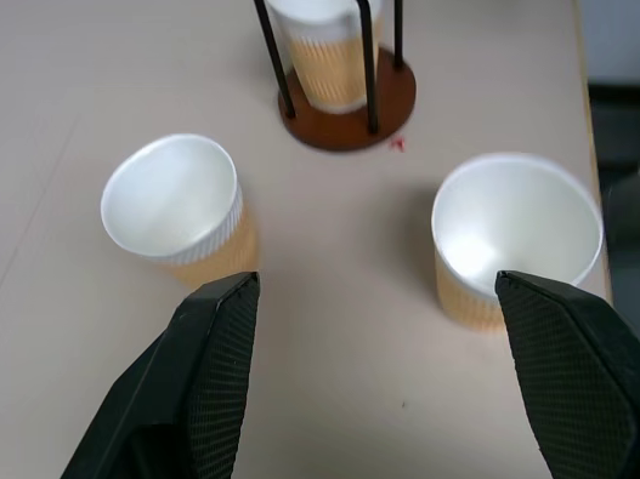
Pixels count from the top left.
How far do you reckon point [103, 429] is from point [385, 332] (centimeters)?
around 23.8 centimeters
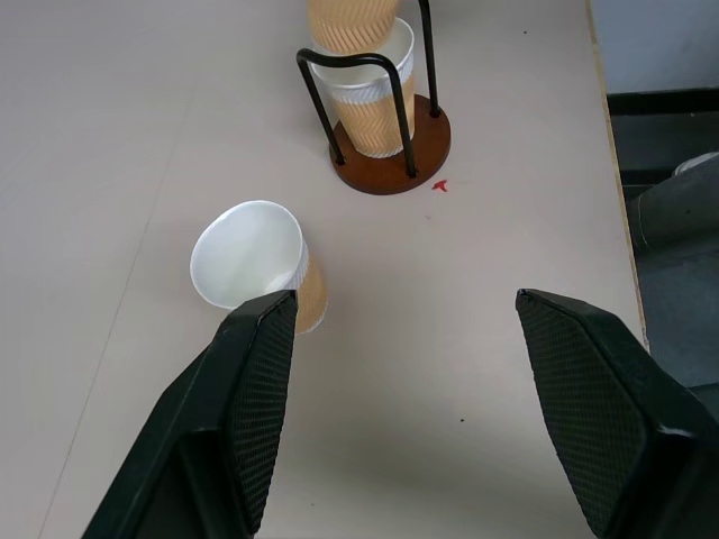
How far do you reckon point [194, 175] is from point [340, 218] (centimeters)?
around 15.4 centimeters
